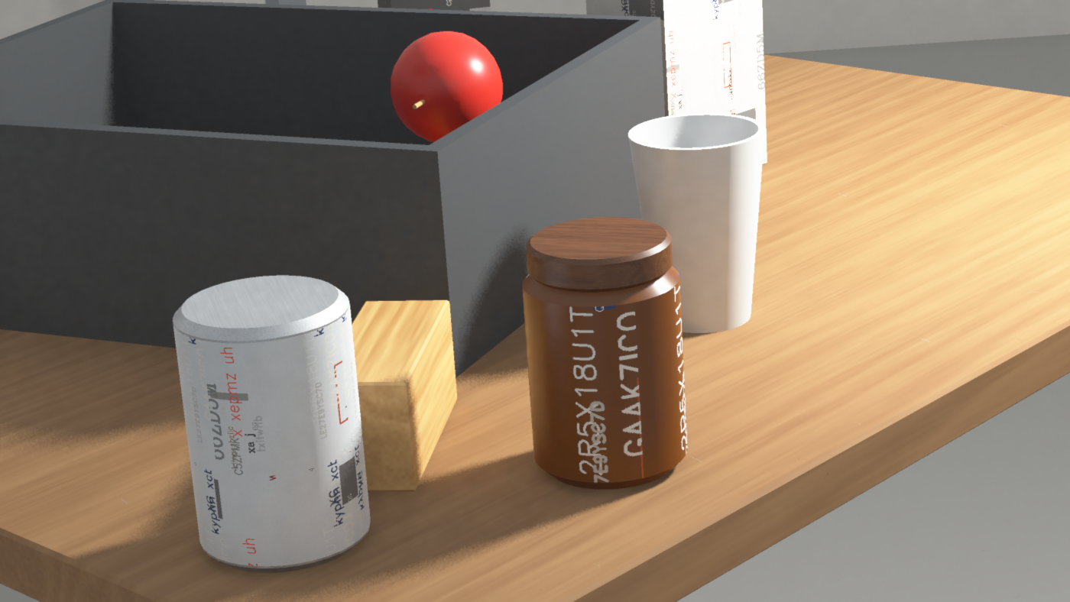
[request] How far back from the lens is the point at (x=867, y=571), in feet? Digits only.
[reply] 8.2
[request] Which sits in front relative to the camera, the cup at (x=704, y=208) or the jar at (x=604, y=352)?
[reply] jar
[request] What is the distance between the camera and the can at (x=273, y=422), in feet? Digits only.
[reply] 3.1
[request] How far does the camera sit from the block at (x=403, y=387), in feet? Digits only.
[reply] 3.3
[request] Let me check the distance from the cup at (x=704, y=208) to the jar at (x=604, y=352). Answer in feet. Digits only.
[reply] 0.7
[request] Need the closer of the point at (x=36, y=296) and the point at (x=192, y=36) to the camera.
[reply] point at (x=36, y=296)
[request] Could you tell me how far apart the can at (x=273, y=422) and the block at (x=403, y=387) really are, in feet? Digits only.
[reply] 0.3
[request] For this image, determine the depth of the point at (x=463, y=38). Answer in feet. Digits only.
[reply] 4.2
